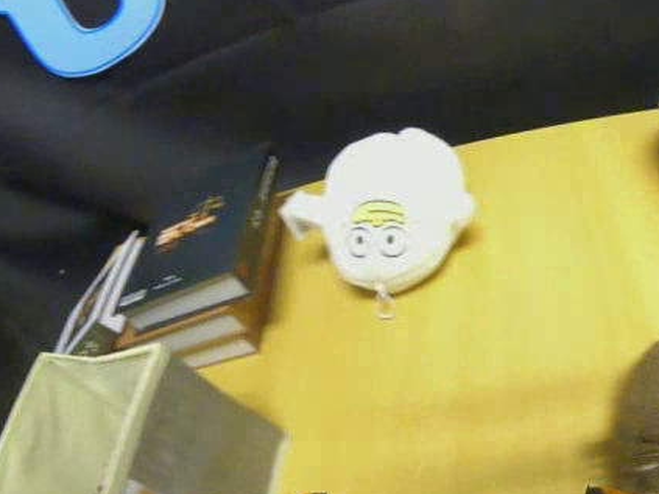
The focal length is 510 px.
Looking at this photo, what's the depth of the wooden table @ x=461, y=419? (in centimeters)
37.6 cm
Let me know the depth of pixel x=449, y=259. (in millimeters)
530 mm
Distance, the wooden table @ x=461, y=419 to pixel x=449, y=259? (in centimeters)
21.2 cm
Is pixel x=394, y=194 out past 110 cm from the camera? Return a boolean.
false
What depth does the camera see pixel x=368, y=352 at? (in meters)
0.484 m
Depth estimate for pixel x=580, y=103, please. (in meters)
0.721 m
